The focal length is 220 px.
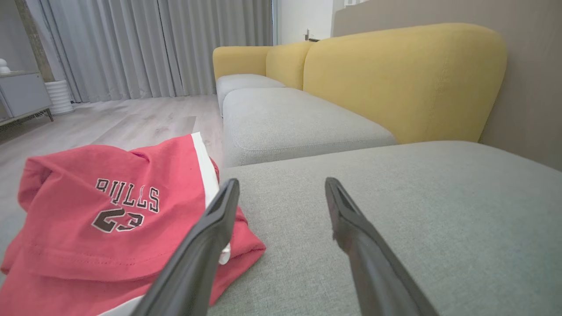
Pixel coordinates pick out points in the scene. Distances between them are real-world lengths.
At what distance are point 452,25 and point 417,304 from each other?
0.893 metres

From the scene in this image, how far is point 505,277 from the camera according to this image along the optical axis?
20.1 cm

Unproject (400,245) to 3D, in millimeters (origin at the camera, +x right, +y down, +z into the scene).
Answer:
(130, 85, 231)

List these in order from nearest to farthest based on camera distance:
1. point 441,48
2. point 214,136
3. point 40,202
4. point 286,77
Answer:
point 40,202, point 441,48, point 214,136, point 286,77

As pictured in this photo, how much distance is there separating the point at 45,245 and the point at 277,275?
0.179 m

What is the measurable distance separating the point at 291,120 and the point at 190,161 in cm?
51.6

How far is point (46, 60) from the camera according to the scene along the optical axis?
2.139m

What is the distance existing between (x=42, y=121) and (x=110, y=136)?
117.8cm

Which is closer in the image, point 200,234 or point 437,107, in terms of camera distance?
point 200,234

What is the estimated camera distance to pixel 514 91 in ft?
2.200

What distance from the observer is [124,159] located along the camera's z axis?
8.52 inches

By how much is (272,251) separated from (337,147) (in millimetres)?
490

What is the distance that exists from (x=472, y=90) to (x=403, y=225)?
0.674 meters

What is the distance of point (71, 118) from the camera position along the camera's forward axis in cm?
214.5

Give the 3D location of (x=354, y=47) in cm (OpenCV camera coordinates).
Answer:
(34.6, -56.3, 98.8)

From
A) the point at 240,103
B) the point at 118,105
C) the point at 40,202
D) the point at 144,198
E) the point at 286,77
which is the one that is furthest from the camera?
the point at 118,105

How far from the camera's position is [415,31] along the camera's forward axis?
71.6 centimetres

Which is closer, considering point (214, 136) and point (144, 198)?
point (144, 198)

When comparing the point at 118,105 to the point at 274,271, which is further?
the point at 118,105

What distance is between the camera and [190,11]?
9.206 feet

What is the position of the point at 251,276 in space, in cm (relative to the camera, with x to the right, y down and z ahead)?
(-2.7, 10.2, 20.0)

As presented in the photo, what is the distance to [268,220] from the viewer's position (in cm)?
26.6

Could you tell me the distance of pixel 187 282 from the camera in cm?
5.8
